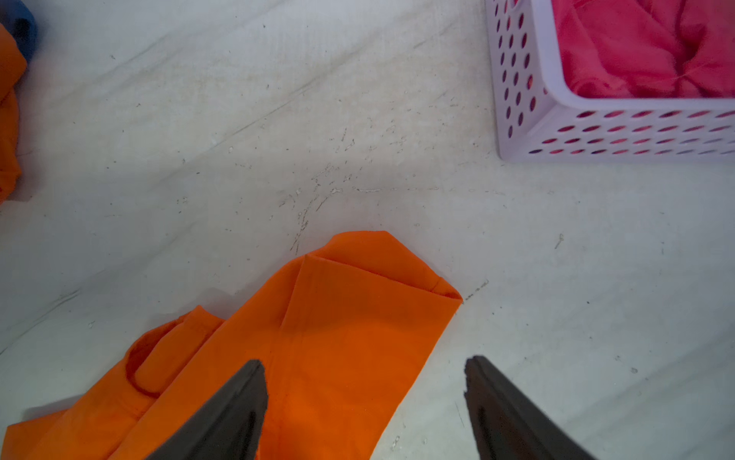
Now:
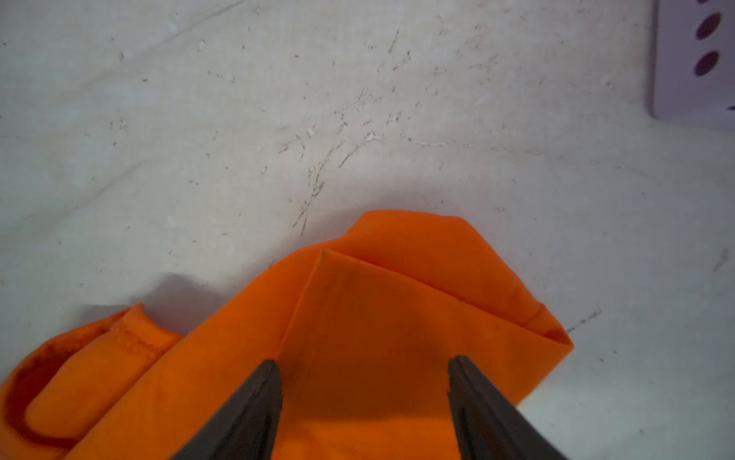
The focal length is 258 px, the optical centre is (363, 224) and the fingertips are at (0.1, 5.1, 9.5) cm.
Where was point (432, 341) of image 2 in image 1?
[372, 302]
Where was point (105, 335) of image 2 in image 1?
[180, 324]
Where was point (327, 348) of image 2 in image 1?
[311, 312]
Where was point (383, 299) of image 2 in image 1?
[341, 280]
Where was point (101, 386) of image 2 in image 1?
[179, 354]
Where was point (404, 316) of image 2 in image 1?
[354, 289]
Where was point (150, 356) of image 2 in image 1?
[208, 333]
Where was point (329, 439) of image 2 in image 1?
[318, 377]
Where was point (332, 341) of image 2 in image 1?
[314, 307]
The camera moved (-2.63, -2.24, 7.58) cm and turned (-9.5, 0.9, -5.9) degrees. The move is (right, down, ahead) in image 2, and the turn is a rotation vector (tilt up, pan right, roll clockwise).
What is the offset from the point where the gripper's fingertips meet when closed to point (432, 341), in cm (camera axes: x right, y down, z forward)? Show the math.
Same point in image 1: (372, 302)
Lens distortion: small
Without the rotation = (372, 302) rotated by (9.5, -0.9, 5.9) degrees = (362, 257)
Parallax in y = 257 - 341 = -84 px
Pixels from centre = 257 - 224 = 33 px
Depth = (focal length * move down - pixels from centre * move ahead) / parallax = (258 * (-2.24) - 33 * 7.58) / (-84) = (-577.92 - 250.14) / (-84) = -828.06 / (-84) = 9.9 cm
Right of the camera ~ 2.7 cm
Down from the camera ~ 4.2 cm
Offset = (right, down, depth) - fingertips = (2.7, 4.2, 9.9) - (0.1, 5.1, 9.5) = (2.6, -0.9, 0.4) cm
Is that point where the fingertips would close? maybe
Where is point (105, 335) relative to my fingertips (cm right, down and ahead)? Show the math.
Same point in image 1: (180, 324)
Lens distortion: small
Without the rotation = (180, 324) rotated by (9.5, -0.9, 5.9) degrees = (175, 260)
Parallax in y = 260 - 335 = -75 px
Pixels from centre = 260 - 224 = 36 px
Depth = (focal length * move down - pixels from centre * move ahead) / parallax = (258 * (-2.24) - 36 * 7.58) / (-75) = (-577.92 - 272.88) / (-75) = -850.8 / (-75) = 11.3 cm
Right of the camera ~ -11.3 cm
Down from the camera ~ 4.6 cm
Offset = (right, down, depth) - fingertips = (-11.3, 4.6, 11.3) - (0.1, 5.1, 9.5) = (-11.4, -0.5, 1.8) cm
Is that point where the fingertips would close? no
